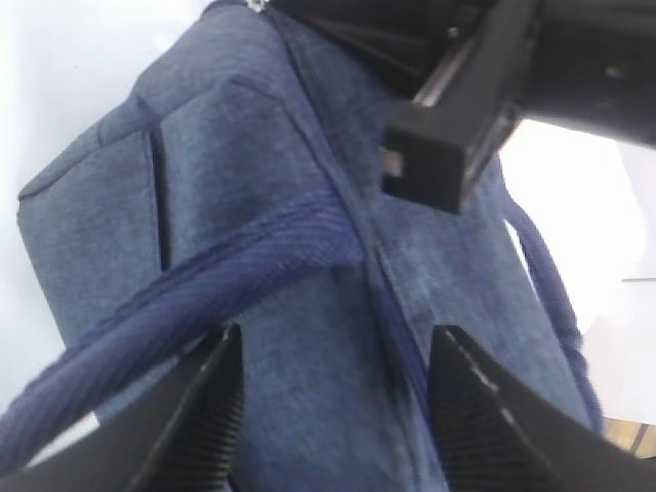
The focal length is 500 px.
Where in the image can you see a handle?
[206, 282]

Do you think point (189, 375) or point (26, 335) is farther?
point (26, 335)

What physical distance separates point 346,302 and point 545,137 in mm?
474

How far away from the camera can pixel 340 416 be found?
12.6cm

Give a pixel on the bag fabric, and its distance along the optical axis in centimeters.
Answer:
[309,309], 12.8 centimeters

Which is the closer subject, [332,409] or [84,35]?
[332,409]

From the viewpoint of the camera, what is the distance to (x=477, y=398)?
89 millimetres

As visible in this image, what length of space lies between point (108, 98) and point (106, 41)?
1.30 inches

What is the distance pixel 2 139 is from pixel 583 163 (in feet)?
1.820

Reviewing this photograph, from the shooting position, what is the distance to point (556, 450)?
2.75 inches

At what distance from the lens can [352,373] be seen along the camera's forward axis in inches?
5.03

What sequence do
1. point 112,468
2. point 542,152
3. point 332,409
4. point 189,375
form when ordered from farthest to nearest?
point 542,152, point 332,409, point 189,375, point 112,468

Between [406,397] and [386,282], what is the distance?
0.030m

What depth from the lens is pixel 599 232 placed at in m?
0.587

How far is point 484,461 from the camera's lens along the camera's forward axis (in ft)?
0.278

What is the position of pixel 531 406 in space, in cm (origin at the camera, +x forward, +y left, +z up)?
(8.3, -3.3, -2.9)

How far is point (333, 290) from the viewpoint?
0.128m

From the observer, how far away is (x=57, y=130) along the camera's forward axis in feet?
0.885

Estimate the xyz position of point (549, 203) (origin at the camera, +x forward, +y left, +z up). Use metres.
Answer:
(0.530, -0.231, 0.027)
